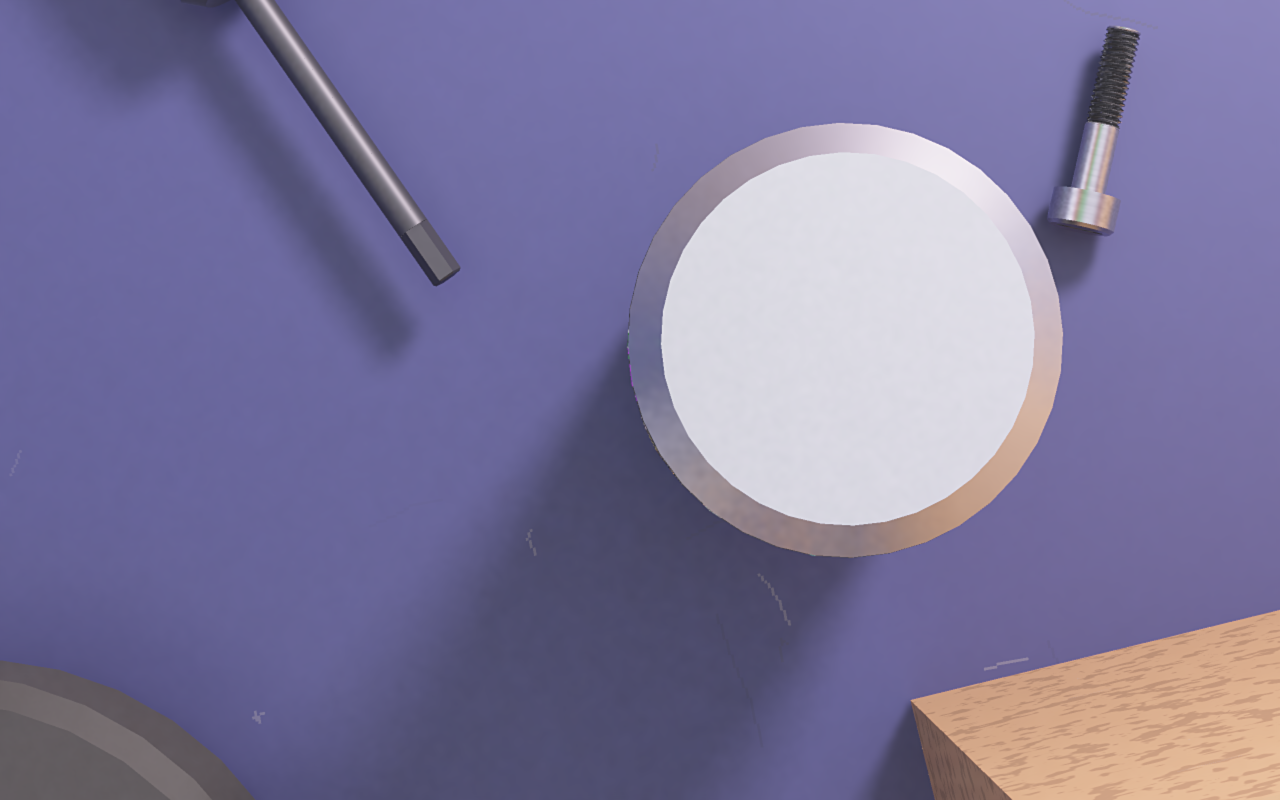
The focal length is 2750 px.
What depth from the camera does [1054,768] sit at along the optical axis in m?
0.350

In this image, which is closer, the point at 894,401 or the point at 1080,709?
the point at 894,401

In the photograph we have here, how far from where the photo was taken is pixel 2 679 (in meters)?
0.435

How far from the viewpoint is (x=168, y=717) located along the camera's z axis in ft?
1.523

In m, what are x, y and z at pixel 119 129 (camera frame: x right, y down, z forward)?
(-0.088, -0.046, 0.466)

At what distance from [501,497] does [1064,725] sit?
0.385 ft

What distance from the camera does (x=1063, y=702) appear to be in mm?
413

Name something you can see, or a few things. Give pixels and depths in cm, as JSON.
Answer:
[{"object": "bolt", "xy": [1098, 143], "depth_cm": 45.7}]

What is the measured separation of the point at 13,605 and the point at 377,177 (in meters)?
0.096

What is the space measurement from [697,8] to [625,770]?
0.130 metres

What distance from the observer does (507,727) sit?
0.464 metres

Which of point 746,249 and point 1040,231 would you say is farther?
point 1040,231

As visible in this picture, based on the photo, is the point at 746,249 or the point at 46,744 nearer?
the point at 746,249

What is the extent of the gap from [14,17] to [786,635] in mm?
168

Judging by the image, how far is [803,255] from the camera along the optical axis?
0.331 m

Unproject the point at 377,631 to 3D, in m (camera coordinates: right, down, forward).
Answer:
(-0.044, 0.039, 0.464)

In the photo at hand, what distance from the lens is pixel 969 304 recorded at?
1.085 feet

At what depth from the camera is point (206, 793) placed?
0.433 meters
